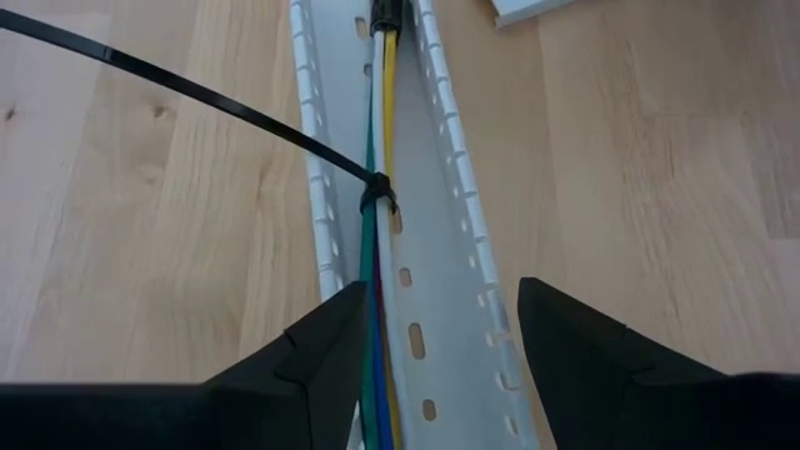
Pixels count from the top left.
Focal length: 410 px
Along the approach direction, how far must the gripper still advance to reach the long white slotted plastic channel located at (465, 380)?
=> 21 millimeters
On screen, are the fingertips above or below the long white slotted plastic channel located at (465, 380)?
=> above
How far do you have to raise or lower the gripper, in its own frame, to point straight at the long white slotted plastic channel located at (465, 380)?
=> 45 millimeters down
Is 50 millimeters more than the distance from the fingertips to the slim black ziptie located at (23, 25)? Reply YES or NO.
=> NO
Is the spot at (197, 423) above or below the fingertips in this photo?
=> below
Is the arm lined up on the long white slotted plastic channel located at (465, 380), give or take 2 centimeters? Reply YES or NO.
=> NO
